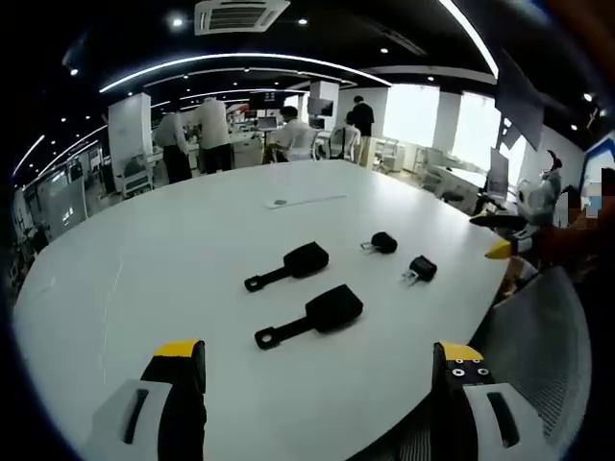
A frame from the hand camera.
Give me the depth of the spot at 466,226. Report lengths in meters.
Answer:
approximately 0.621 meters
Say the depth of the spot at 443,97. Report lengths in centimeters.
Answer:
approximately 302.0 centimeters
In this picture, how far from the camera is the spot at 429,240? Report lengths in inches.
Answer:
approximately 20.0 inches
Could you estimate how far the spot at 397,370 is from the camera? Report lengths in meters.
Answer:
approximately 0.225 meters
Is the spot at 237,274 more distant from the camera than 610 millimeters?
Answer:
no
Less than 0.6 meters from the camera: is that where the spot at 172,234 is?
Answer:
yes
